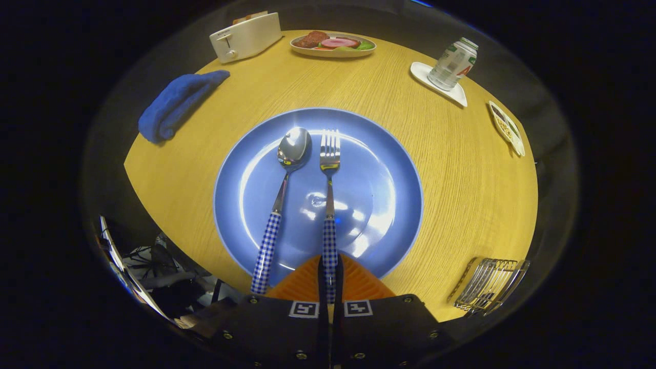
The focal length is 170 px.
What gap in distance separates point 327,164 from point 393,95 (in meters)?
0.187

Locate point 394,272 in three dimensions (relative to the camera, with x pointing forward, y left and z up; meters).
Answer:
(0.161, -0.072, -0.106)

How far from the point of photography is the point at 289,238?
6.20 inches

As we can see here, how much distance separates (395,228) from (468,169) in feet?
0.562

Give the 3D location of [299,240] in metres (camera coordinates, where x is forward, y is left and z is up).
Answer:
(0.158, 0.031, -0.055)

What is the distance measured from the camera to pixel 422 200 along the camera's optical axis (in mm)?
141

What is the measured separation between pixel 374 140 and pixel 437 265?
0.192 meters

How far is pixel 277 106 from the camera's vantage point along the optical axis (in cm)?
20.3

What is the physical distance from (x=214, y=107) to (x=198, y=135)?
0.067 meters

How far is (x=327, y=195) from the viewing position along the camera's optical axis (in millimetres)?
164

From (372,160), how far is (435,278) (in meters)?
0.191

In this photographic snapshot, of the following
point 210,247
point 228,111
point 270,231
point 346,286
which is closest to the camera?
point 346,286

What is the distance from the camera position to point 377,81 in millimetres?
225

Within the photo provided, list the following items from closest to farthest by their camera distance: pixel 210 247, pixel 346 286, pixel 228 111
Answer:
pixel 346 286
pixel 210 247
pixel 228 111

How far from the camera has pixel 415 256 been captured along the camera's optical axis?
16.5 centimetres

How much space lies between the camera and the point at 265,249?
0.419ft

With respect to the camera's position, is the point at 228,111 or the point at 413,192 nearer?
the point at 413,192

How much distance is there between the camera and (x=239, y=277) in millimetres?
154

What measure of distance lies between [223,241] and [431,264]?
233 mm

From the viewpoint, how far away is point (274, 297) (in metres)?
0.073

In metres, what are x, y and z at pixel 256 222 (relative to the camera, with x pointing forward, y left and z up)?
(0.158, 0.077, -0.037)

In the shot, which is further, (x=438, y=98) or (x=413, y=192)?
(x=438, y=98)

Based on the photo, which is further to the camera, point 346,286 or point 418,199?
point 418,199
